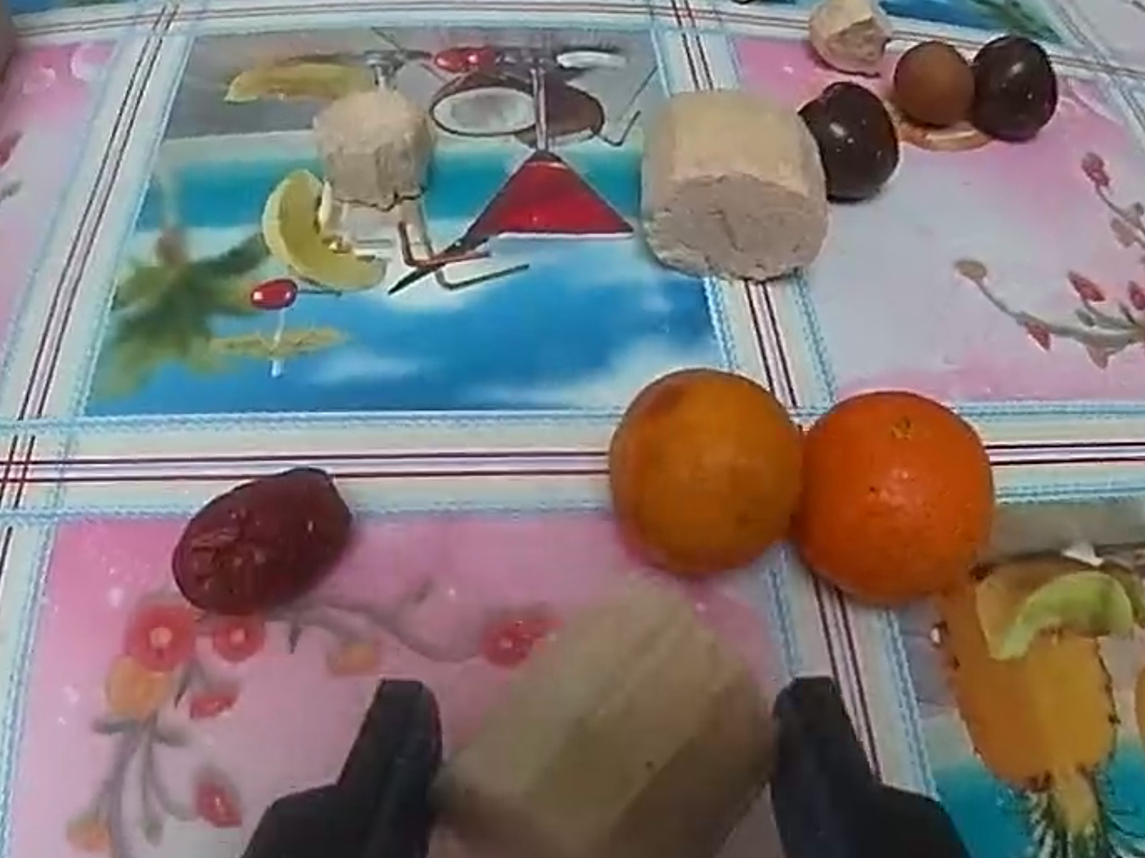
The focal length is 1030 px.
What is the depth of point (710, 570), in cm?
16.0
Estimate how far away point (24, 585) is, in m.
0.154
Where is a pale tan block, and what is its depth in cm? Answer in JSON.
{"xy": [606, 787], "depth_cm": 9.9}
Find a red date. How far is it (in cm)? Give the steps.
Location: (262, 541)
Edges: (233, 487), (292, 605)
Apparent size = sqrt((292 - 233)^2 + (605 - 487)^2) = 132 px
Physical size: about 2.1 cm
Depth = focal length * physical size / apparent size = 1030 * 2.1 / 132 = 16.4 cm
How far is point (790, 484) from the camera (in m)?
0.156
